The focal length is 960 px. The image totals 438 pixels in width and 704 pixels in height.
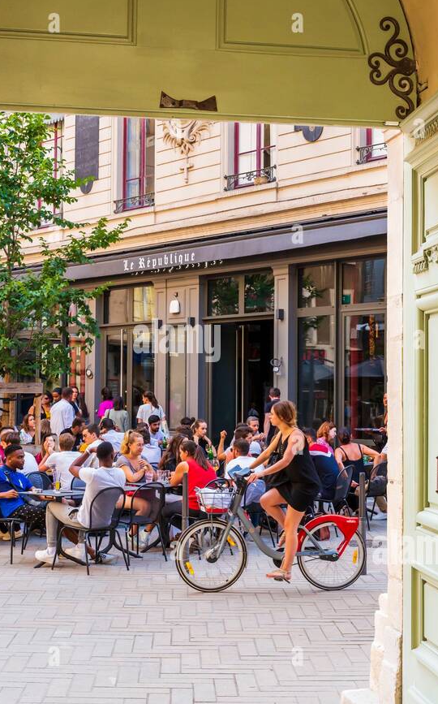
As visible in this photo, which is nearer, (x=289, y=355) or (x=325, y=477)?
(x=325, y=477)

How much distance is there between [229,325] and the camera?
17938mm

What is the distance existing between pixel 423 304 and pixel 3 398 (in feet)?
34.0

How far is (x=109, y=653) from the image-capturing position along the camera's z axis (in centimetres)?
643

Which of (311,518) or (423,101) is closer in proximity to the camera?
(423,101)

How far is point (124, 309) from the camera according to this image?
20276 millimetres

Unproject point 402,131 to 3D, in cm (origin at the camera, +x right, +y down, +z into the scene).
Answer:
(89, -106, 470)

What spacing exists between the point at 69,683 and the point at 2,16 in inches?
150

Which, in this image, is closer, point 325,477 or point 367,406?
point 325,477

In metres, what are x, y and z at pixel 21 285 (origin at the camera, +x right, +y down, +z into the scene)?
(-2.87, -0.97, 13.83)

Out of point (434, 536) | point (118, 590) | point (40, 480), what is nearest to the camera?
point (434, 536)

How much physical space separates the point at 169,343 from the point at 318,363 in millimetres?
3907

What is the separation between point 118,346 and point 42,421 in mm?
3846

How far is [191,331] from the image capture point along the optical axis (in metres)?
18.5

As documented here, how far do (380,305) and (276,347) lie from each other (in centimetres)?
230

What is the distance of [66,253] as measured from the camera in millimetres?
14684

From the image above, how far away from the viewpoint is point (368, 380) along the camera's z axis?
15387mm

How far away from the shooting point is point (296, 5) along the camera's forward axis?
464cm

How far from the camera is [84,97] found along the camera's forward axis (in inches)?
174

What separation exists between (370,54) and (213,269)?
43.7ft

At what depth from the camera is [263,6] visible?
4600 mm

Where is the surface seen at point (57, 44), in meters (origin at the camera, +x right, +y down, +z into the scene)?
(-0.74, -1.41, 4.41)

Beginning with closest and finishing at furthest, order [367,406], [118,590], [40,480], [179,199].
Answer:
1. [118,590]
2. [40,480]
3. [367,406]
4. [179,199]
